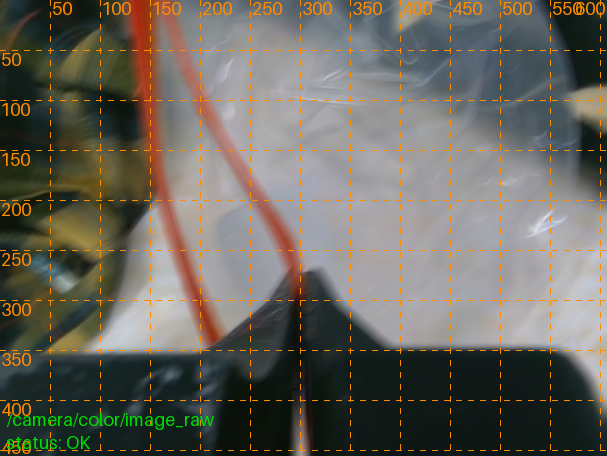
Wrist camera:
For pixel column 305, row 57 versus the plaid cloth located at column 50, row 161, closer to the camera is the plaid cloth located at column 50, row 161.
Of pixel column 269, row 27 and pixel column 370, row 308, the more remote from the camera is pixel column 269, row 27.
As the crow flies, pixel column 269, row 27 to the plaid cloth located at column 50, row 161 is 21.7cm.
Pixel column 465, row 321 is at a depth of 29.2cm.
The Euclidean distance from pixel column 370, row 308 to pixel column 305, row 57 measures 22.9cm.
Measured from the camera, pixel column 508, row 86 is 29.2cm away.
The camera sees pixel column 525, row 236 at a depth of 30.8cm.
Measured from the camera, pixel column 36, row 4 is 32.7cm away.
